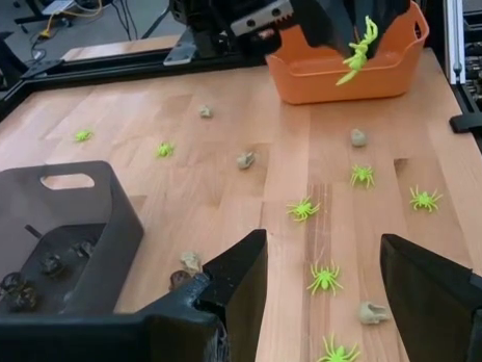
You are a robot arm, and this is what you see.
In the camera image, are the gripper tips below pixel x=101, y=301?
no
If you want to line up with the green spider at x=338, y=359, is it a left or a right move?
right
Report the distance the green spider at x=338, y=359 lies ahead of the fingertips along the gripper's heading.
8.8 cm
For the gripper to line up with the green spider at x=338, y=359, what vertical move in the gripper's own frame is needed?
down: 14.1 cm
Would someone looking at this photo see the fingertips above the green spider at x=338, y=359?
yes
